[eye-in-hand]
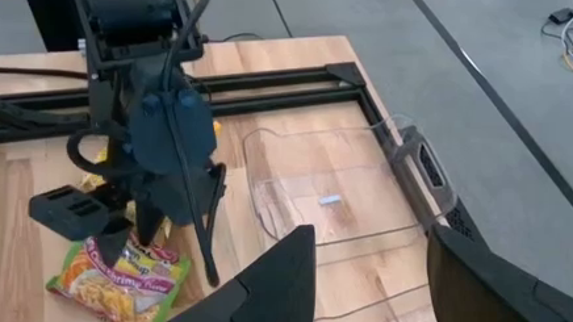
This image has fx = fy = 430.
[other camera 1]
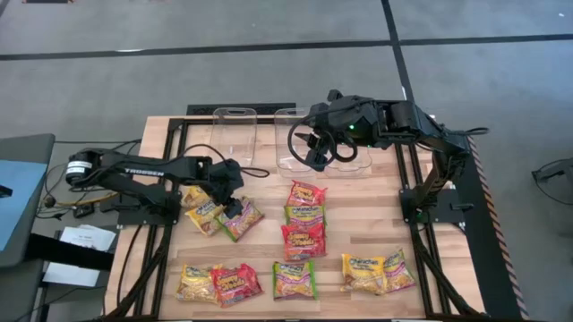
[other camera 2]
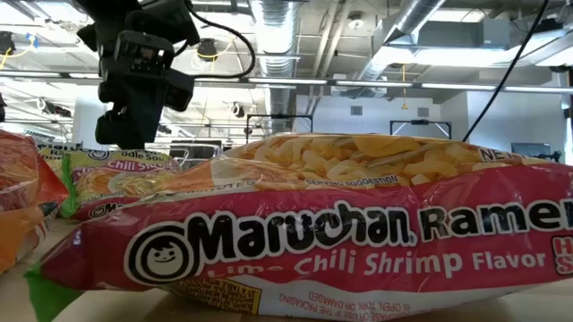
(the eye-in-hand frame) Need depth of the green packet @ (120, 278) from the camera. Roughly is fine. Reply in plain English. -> Seen from the camera, the green packet @ (120, 278) lies at a depth of 49 centimeters.
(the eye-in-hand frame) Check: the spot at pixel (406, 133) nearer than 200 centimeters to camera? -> Yep
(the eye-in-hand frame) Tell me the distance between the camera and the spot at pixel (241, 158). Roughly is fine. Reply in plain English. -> The distance from the camera to the spot at pixel (241, 158) is 65 centimeters.
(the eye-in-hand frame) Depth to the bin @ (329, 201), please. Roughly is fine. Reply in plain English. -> Seen from the camera, the bin @ (329, 201) lies at a depth of 62 centimeters.
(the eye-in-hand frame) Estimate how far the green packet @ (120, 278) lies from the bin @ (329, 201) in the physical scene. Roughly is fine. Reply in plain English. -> The real-world distance between the bin @ (329, 201) and the green packet @ (120, 278) is approximately 29 centimeters.
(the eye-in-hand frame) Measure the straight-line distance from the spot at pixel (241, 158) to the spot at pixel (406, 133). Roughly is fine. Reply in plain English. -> Going straight from the spot at pixel (241, 158) to the spot at pixel (406, 133) covers 27 centimeters.
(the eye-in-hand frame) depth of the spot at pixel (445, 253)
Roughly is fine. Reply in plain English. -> Seen from the camera, the spot at pixel (445, 253) lies at a depth of 9 centimeters.
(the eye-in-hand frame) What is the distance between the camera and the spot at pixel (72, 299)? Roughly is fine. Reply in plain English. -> The spot at pixel (72, 299) has a depth from the camera of 50 centimeters.
